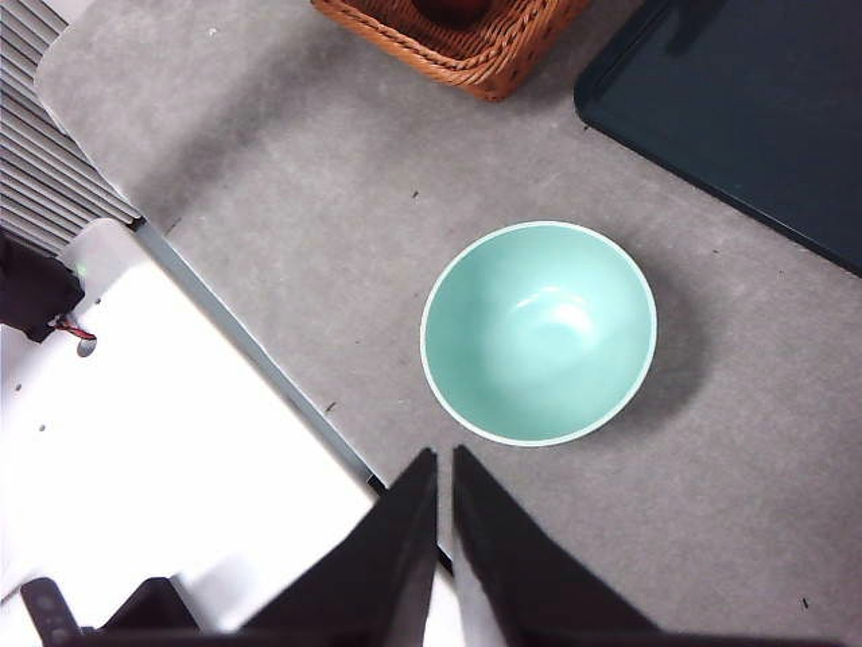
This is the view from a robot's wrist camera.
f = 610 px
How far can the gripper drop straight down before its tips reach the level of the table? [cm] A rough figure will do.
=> 22 cm
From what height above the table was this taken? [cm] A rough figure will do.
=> 34 cm
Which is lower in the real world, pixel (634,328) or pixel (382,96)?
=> pixel (382,96)
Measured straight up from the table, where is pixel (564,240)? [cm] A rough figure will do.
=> 4 cm
